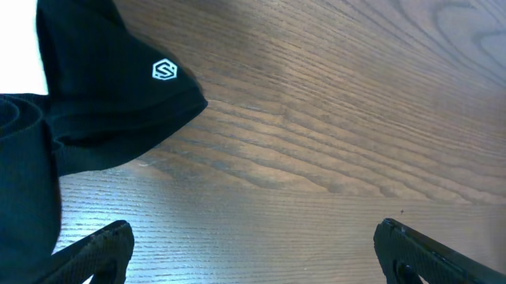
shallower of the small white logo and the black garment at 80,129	the black garment
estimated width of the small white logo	0.017 metres
